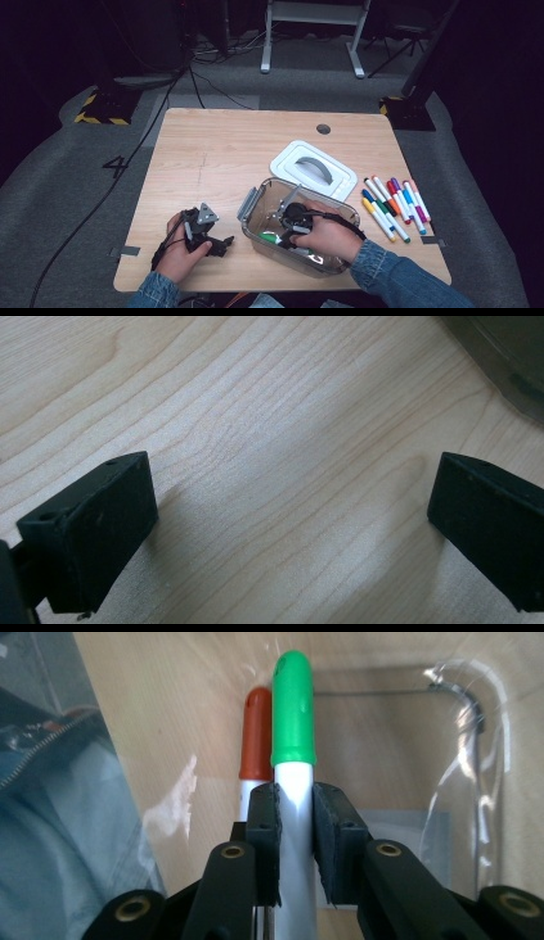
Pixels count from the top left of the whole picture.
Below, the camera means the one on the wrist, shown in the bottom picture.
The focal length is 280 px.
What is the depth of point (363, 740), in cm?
14.3
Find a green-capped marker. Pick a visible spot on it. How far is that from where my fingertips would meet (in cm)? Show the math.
Where the fingertips would meet: at (293, 802), depth ≈ 11.2 cm
Green-capped marker: at (292, 728), depth ≈ 10.7 cm
Forward = object depth - fingertip depth = 10.7 - 11.2 = -0.5 cm
Right of the fingertips ≈ -0.1 cm
Down from the fingertips ≈ -2.8 cm
Total distance = √(forward² + right² + down²) = √((-0.5)² + (-0.1)² + (-2.8)²) = 2.8 cm
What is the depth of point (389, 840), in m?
0.074
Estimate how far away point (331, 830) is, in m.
0.077
